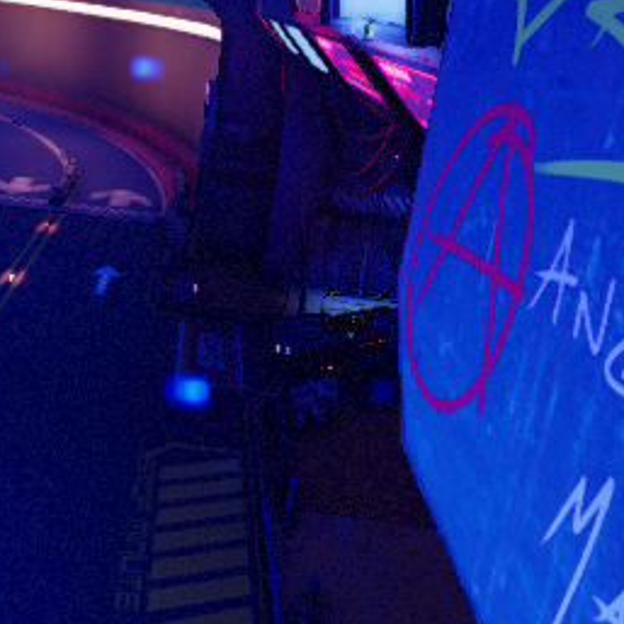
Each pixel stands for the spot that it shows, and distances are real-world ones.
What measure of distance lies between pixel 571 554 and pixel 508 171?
5.16 ft

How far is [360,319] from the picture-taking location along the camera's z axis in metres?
22.9

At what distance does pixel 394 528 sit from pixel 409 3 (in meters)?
13.2

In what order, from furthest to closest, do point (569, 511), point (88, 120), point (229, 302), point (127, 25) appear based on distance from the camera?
point (88, 120) → point (127, 25) → point (229, 302) → point (569, 511)

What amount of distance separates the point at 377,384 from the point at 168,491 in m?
8.30

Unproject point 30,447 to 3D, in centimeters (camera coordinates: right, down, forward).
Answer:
(-624, 294, 1671)

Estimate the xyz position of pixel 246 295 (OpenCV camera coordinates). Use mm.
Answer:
(-2445, -698, 27108)

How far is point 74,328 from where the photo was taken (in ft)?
73.8

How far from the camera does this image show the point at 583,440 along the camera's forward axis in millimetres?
2857

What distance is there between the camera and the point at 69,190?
35.1 metres

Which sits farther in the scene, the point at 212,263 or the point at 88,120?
the point at 88,120

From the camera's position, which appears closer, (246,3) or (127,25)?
(246,3)

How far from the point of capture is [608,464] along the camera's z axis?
271 centimetres

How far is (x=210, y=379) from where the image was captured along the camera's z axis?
69.9 feet

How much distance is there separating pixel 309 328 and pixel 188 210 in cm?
1440

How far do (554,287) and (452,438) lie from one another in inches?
44.7

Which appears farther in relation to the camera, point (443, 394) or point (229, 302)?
point (229, 302)

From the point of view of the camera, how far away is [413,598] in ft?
49.3

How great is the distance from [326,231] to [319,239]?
1.21ft

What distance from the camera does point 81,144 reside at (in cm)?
4694

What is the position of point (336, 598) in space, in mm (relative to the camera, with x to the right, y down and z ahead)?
(233, 4824, 14541)

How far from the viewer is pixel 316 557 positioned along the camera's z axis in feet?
50.6

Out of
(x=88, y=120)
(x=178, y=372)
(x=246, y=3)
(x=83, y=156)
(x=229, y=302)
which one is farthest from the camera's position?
(x=88, y=120)
